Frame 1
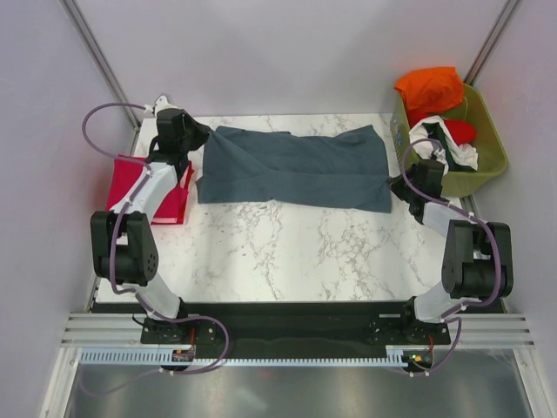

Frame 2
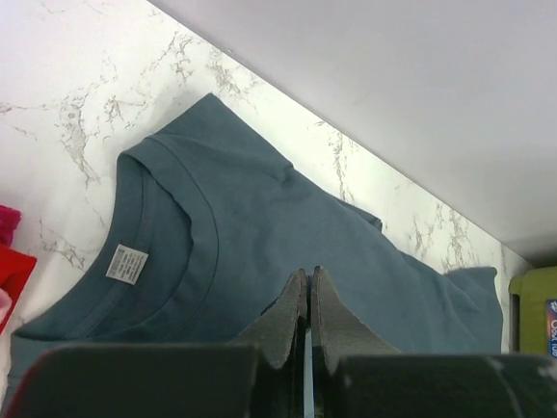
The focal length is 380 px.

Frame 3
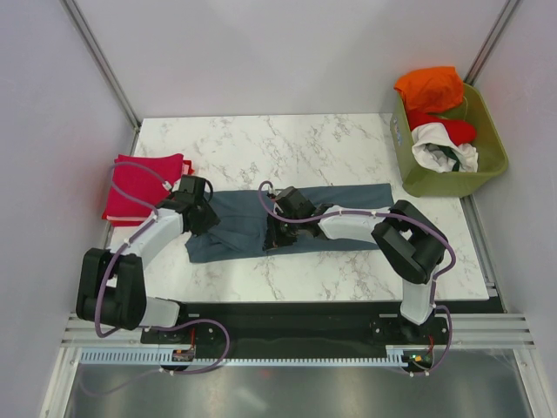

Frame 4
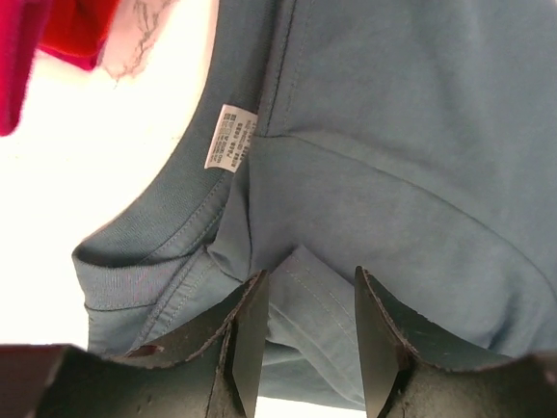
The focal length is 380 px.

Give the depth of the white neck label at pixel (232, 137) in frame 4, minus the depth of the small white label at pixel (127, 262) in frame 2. -0.138 m
